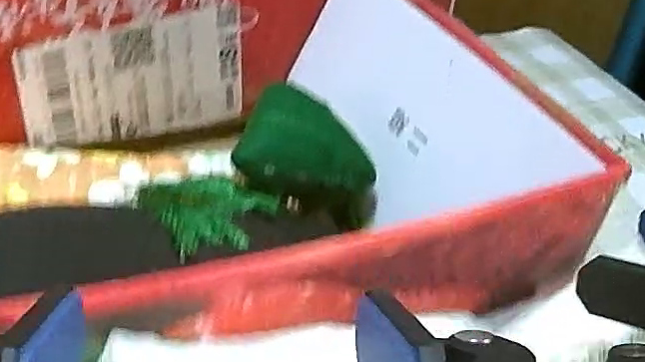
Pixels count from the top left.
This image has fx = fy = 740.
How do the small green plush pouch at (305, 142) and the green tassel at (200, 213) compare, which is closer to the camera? the green tassel
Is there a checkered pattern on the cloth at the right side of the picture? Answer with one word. Yes
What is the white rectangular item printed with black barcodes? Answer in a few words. a printed label
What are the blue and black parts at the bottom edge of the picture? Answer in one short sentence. They are the fingers of the gripper.
